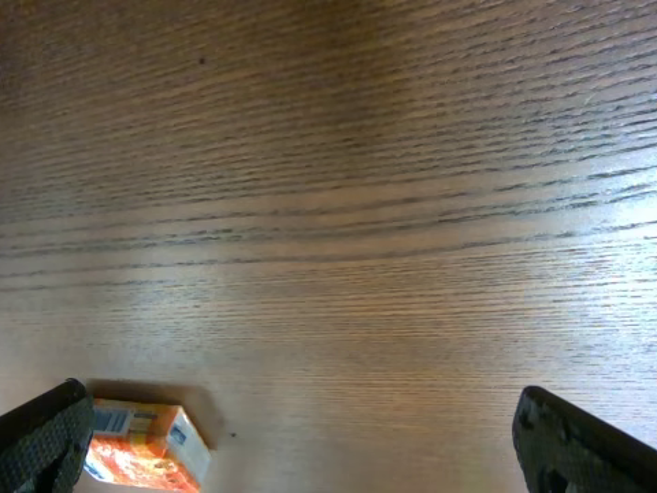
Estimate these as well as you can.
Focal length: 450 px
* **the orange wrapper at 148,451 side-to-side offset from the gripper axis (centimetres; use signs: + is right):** -8.0
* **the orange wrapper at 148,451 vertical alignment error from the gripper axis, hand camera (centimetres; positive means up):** -12.0
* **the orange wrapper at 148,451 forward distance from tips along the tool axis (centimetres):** 9.1
